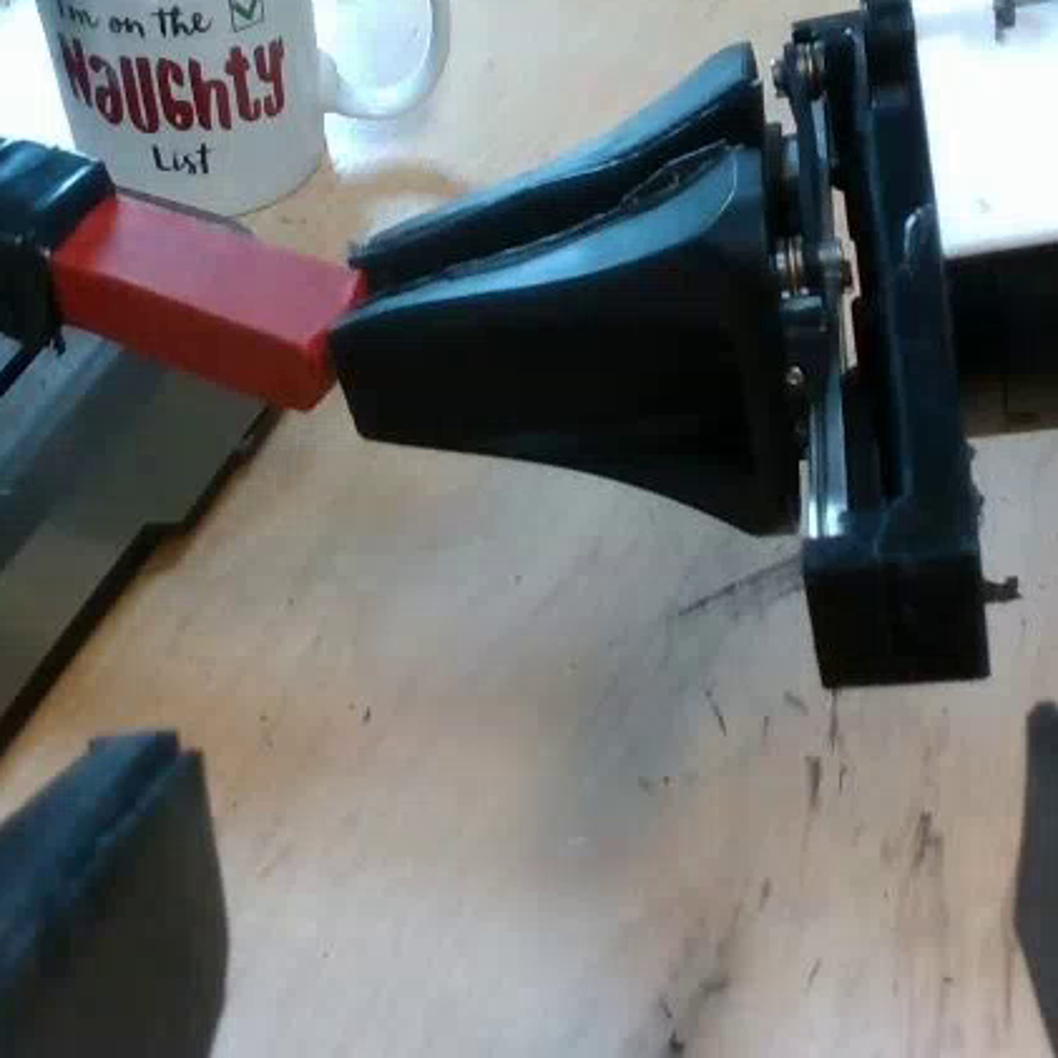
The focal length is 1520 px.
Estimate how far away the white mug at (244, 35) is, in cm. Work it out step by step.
Actual size ≈ 12.2 cm
Opposite edges: (43, 35), (448, 35)
Apparent size = 448 − 43 = 405 px
Distance = focal length × actual size / apparent size = 1520 × 12.2 / 405 = 45.8 cm
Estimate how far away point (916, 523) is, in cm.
16.4
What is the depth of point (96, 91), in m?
0.457
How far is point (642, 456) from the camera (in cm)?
22.7
